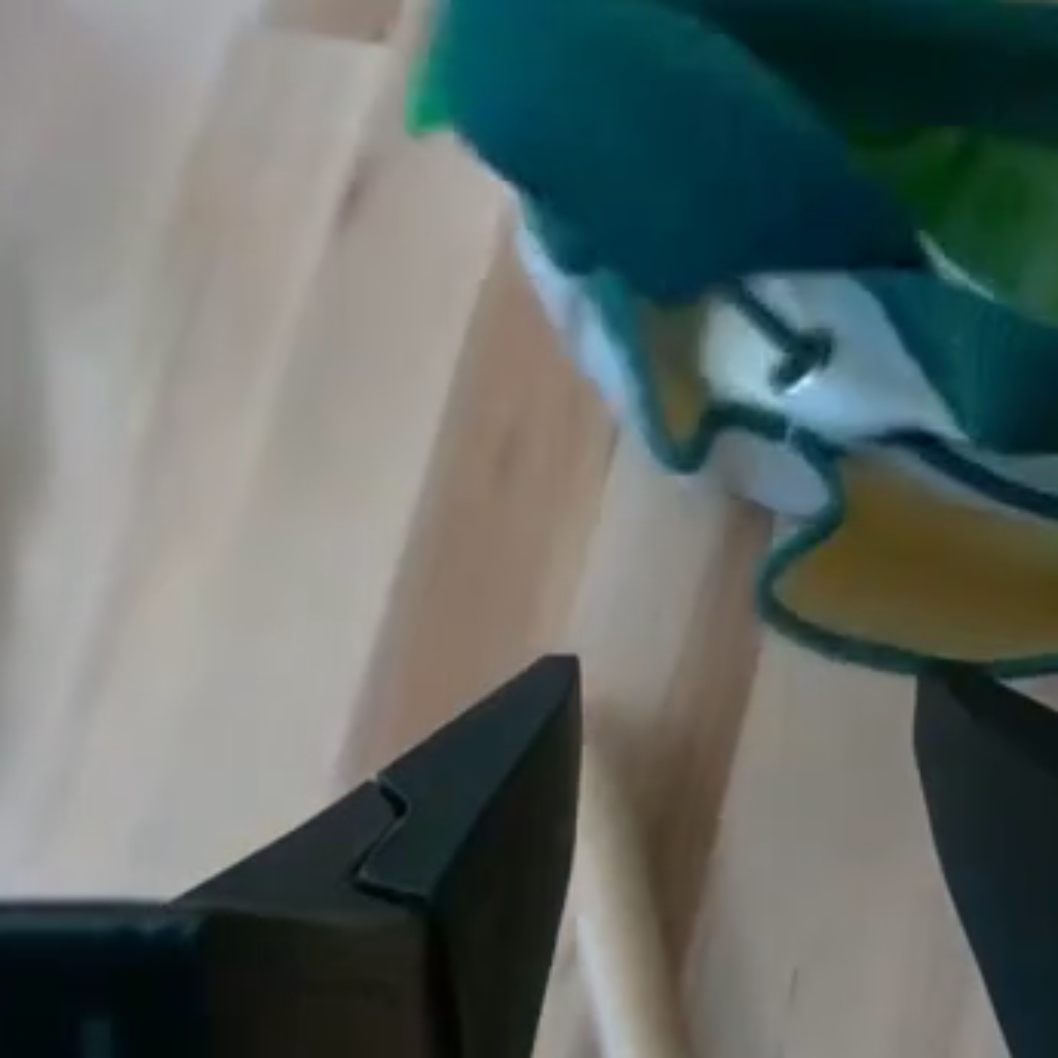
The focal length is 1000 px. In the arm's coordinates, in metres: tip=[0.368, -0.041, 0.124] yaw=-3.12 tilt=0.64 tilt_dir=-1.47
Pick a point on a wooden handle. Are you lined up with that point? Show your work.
Wooden handle: pixel (624, 967)
Where the gripper would land, going straight down: (737, 781)
Gap right in the picture ≈ -0.025 m
Gap up in the picture ≈ -0.038 m
Picture right, in the arm's axes = (cos(yaw), sin(yaw)) = (cos(-3.12), sin(-3.12)) = (-1.000, -0.022)
Picture up, in the arm's axes = (-sin(yaw), cos(yaw)) = (0.022, -1.000)
Move = gap right × picture right + gap up × picture up = -0.025 × (-1.000, -0.022) + (-0.038) × (0.022, -1.000) = (0.024, 0.039) m
Target = tip + move = (0.368, -0.041) + (0.024, 0.039) = (0.392, -0.002) m
Distance to move = √(0.024² + 0.039²) = 0.046 m
Lined up (within 0.02 m)? 0.046 ≥ 0.02, so no
